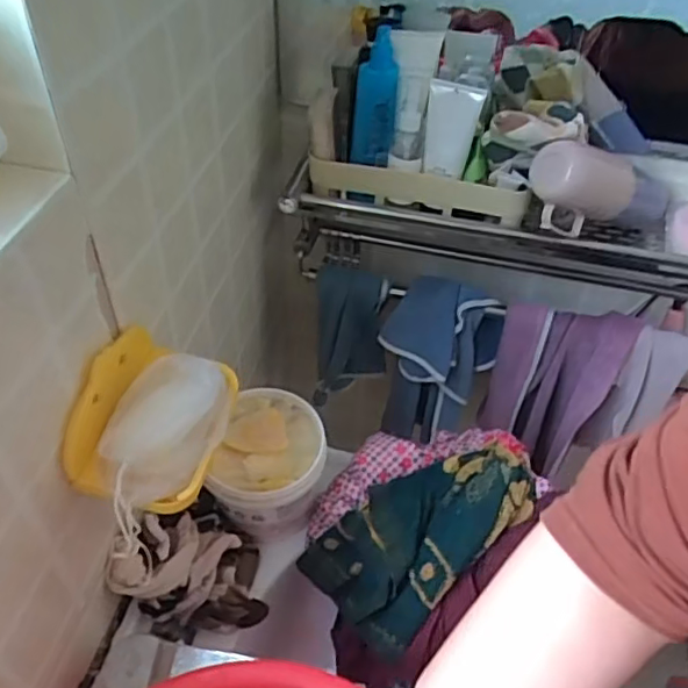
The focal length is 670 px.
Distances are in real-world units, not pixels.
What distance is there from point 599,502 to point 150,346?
374mm

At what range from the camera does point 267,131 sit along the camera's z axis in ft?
2.638

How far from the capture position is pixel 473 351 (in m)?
0.854

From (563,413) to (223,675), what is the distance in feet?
1.788

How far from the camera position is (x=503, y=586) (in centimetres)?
37.3

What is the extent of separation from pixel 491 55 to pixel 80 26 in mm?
489

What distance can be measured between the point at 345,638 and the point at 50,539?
13.02 inches

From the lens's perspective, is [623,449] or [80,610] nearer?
[623,449]

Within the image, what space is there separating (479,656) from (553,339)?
51.8 centimetres

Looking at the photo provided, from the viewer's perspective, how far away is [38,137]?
1.367 feet

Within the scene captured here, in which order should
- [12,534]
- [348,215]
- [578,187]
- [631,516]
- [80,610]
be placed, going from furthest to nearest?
[348,215] → [578,187] → [80,610] → [12,534] → [631,516]

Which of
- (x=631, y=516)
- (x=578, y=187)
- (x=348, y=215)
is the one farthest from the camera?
(x=348, y=215)

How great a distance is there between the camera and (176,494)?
48.7 cm

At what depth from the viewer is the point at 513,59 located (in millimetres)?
762

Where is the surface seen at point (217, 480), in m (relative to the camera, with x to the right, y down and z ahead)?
(-0.117, 0.126, 0.616)

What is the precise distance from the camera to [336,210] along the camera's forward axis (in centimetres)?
75.7

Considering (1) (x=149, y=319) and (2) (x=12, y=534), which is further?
(1) (x=149, y=319)

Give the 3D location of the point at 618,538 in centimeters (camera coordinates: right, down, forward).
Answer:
(13.3, 9.4, 32.2)

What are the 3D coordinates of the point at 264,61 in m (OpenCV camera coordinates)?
(-0.090, -0.320, 0.754)

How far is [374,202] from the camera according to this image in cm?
76.4

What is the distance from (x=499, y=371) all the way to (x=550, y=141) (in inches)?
12.63

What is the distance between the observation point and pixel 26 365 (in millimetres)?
410

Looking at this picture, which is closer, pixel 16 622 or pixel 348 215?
pixel 16 622
